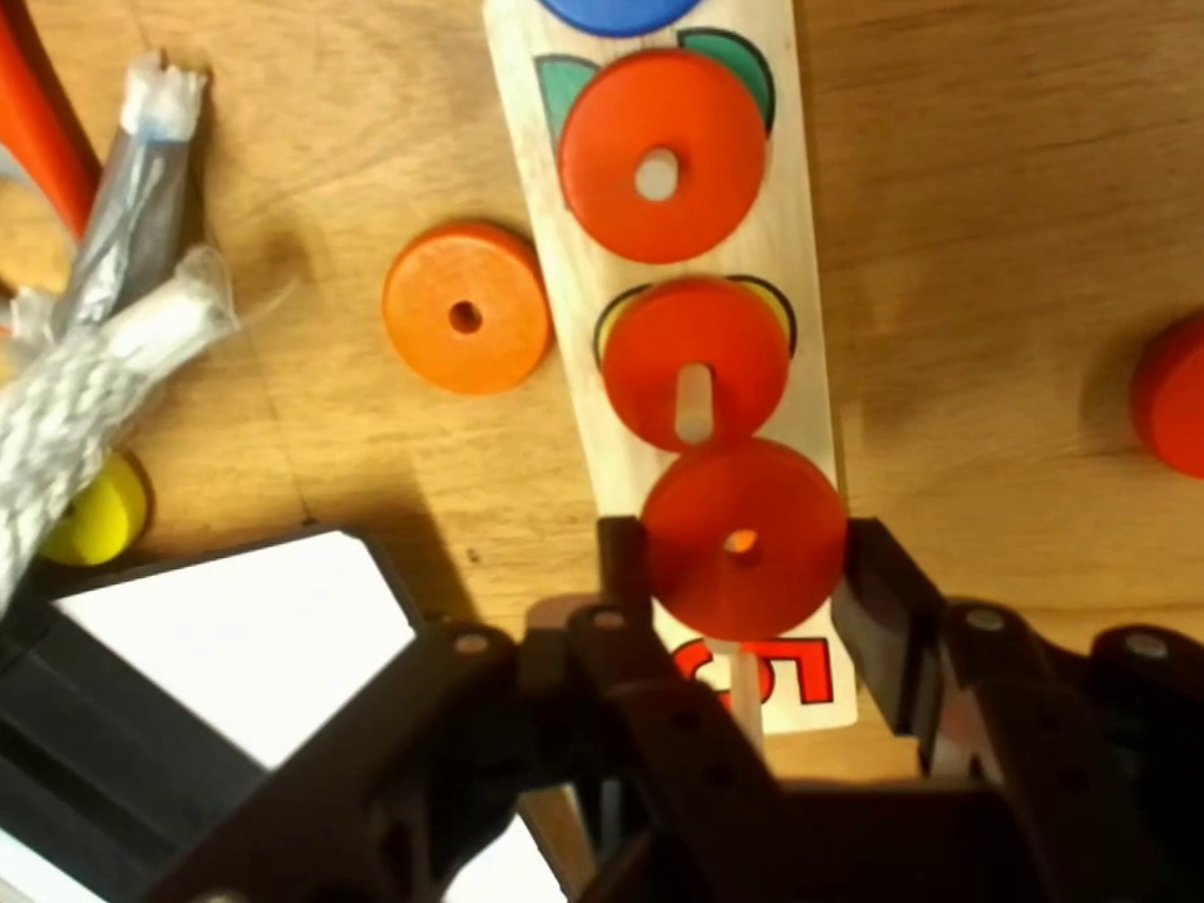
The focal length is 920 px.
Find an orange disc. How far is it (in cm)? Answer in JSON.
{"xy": [665, 142], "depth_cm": 16.8}
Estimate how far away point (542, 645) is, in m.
0.129
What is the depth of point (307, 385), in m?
0.216
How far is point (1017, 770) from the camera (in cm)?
8.9
